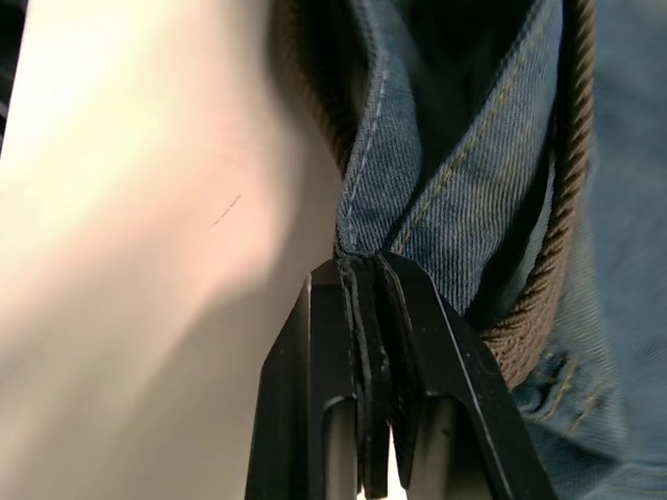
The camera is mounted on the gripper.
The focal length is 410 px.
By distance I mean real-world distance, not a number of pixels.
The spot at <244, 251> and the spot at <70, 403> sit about 2.3 in from each other.
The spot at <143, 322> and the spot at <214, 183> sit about 1.8 in from each other.
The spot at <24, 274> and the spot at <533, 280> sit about 5.1 in from each other.
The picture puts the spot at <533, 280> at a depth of 3.9 in.
